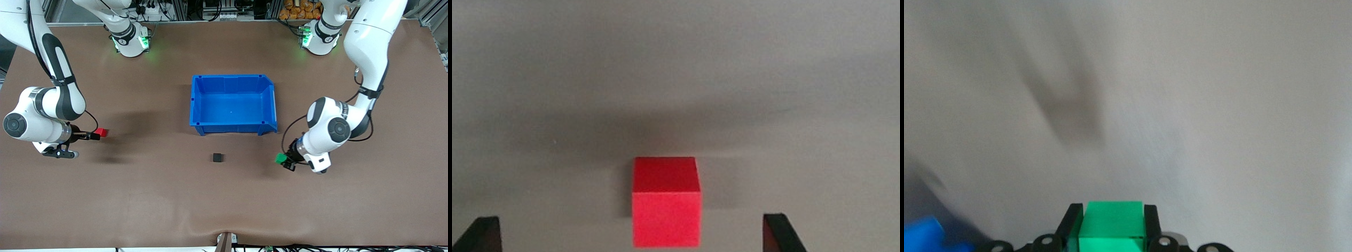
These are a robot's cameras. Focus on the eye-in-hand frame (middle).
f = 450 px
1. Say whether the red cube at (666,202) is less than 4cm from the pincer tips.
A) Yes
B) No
B
